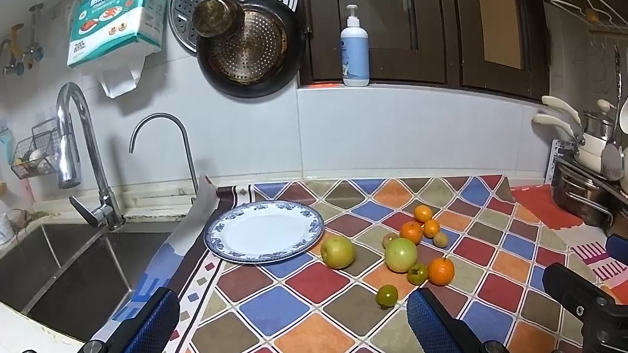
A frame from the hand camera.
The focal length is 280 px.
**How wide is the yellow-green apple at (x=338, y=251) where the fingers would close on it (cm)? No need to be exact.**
5 cm.

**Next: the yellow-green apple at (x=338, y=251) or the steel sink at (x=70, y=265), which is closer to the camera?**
The yellow-green apple.

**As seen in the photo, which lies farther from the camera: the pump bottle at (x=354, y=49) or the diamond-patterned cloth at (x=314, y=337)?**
The pump bottle.

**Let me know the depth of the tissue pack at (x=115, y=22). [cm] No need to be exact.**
38 cm.

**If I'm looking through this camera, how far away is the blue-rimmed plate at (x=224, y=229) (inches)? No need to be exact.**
20 in.

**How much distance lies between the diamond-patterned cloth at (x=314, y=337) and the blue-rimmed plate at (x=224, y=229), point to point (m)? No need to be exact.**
0.29 m.

